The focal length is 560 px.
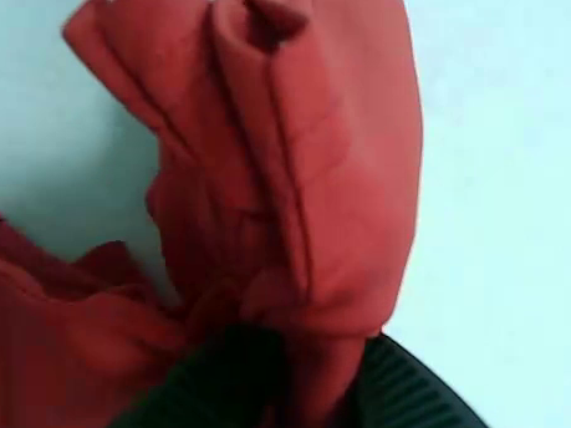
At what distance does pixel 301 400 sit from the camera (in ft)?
0.39

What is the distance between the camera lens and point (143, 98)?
0.10m

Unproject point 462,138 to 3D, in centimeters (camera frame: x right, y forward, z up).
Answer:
(5.8, 18.5, 2.5)

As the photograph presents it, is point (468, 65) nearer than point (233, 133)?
No

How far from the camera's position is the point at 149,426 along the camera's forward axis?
0.09 metres

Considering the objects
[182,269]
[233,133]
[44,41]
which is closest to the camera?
[233,133]

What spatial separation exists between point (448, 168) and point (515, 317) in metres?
0.05

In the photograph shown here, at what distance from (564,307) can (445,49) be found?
94 millimetres

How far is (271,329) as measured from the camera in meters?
0.12

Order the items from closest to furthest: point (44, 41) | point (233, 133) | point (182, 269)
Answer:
point (233, 133), point (182, 269), point (44, 41)

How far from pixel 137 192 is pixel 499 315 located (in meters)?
0.12

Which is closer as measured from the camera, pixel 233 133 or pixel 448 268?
pixel 233 133

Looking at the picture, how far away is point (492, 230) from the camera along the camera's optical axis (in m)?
0.18

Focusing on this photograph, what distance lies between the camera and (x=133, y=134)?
18.9cm

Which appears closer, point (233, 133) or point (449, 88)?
point (233, 133)

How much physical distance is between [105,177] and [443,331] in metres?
0.12

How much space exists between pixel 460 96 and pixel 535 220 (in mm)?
48

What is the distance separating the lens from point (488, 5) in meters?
0.19

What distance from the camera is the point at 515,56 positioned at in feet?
0.61

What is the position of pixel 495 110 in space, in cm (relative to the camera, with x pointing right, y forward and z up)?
(7.0, 18.5, 3.4)

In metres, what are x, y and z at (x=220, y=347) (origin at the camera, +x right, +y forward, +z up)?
(-0.013, 0.117, -0.028)

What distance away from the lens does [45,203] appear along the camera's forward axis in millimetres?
189

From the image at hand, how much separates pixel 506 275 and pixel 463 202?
2.8cm
